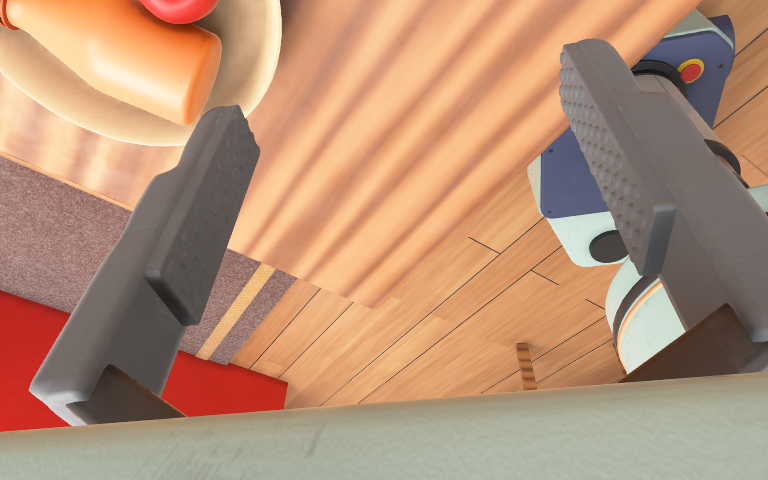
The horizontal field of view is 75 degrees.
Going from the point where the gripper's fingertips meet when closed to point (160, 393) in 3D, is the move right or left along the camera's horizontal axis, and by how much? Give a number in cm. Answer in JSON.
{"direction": "left", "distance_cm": 4.3}

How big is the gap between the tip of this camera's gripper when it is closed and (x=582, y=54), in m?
0.045

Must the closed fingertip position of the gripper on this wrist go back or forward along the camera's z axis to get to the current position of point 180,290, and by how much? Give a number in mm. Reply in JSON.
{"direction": "back", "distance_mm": 37}

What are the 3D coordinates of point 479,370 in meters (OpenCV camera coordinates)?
(0.391, 0.534, 2.058)

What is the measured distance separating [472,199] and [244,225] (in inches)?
8.95

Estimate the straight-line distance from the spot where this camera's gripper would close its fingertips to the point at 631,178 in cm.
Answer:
6.5

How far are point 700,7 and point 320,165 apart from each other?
1.038 m

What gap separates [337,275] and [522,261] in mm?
1164

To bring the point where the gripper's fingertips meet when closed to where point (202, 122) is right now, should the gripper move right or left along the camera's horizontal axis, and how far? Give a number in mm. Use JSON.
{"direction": "left", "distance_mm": 49}

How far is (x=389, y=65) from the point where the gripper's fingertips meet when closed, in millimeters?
274

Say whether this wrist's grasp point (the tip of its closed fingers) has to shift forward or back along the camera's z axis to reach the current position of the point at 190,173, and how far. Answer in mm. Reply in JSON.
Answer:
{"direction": "back", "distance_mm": 21}

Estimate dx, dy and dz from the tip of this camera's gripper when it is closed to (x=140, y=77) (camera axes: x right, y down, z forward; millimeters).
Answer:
(-156, -66, 184)

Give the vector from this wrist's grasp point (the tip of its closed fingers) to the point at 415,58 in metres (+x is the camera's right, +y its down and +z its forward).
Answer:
(0.020, -0.102, 0.251)

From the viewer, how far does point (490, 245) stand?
156.2 centimetres

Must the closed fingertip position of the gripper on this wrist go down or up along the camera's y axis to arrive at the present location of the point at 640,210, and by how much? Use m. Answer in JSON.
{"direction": "down", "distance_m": 0.031}

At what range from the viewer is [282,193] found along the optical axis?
0.476 m

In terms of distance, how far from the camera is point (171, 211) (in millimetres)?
100

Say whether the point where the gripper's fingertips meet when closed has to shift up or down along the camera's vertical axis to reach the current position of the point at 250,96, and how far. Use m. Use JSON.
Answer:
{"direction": "up", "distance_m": 0.067}

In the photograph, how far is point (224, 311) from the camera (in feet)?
5.895

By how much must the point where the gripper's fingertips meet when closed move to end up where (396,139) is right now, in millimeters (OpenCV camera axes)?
(7, -51, 301)
